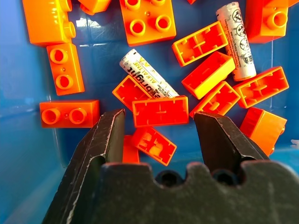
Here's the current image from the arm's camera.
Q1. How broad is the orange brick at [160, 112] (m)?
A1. 0.017m

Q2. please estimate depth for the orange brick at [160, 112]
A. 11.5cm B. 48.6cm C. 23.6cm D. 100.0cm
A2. A.

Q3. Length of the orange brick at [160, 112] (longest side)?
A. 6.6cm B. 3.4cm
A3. B.

